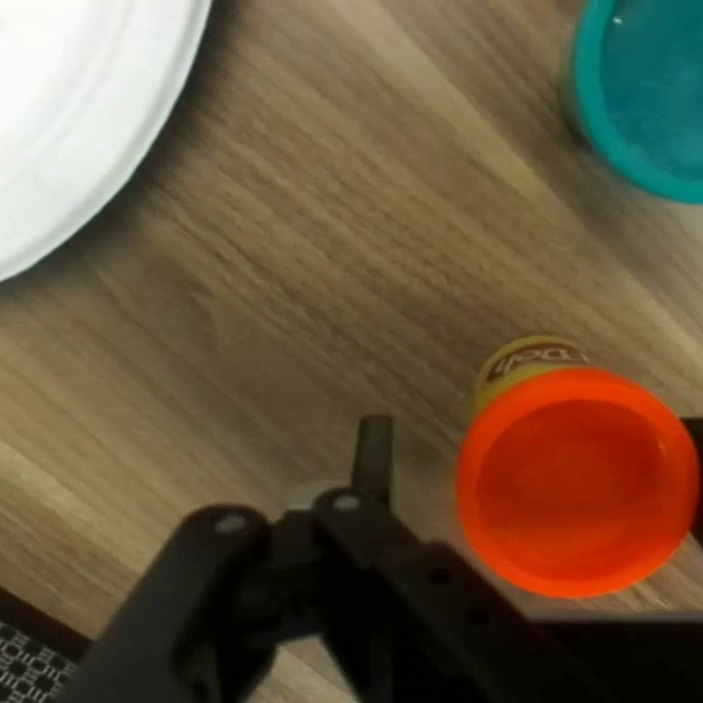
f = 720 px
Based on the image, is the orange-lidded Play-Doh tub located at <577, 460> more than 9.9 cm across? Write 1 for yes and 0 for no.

0

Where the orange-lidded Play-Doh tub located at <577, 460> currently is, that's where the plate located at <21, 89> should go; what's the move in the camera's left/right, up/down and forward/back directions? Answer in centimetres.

right 13.1 cm, down 8.8 cm, back 3.1 cm

